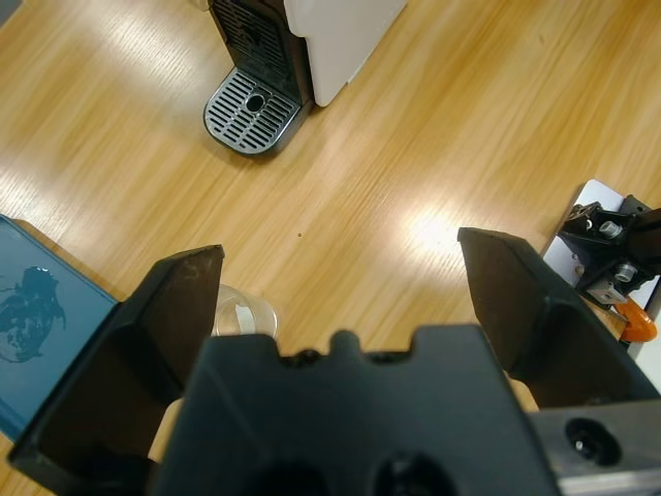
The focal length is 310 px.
depth excess of the spot at pixel <488, 38> over the spot at pixel <544, 275>: 0.262 meters
the spot at pixel <395, 295> range from camera: 0.311 meters
which farther the spot at pixel <334, 41> vs the spot at pixel <386, 184>: the spot at pixel <386, 184>
the spot at pixel <149, 160> depth value: 0.331 meters
